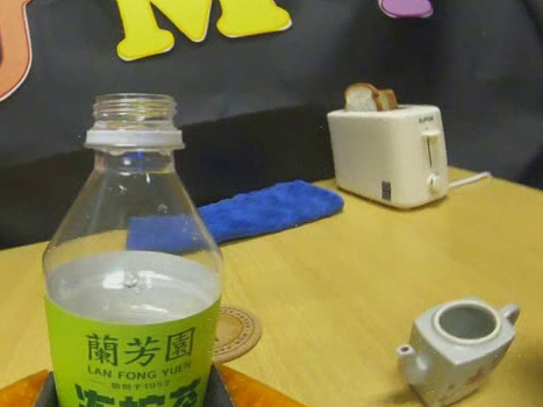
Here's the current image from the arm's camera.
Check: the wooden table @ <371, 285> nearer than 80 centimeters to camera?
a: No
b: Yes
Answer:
b
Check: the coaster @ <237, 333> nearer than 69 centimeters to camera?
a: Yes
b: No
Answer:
a
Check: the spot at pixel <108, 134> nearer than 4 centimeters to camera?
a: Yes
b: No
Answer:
b
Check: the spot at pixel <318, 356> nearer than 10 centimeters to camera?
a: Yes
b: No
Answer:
b
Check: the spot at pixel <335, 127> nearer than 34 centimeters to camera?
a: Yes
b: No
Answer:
b
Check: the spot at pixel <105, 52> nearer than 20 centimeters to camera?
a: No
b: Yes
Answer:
a
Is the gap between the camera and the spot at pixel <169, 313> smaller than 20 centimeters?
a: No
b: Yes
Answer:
b
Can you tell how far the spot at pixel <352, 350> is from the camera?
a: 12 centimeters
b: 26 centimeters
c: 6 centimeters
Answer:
b
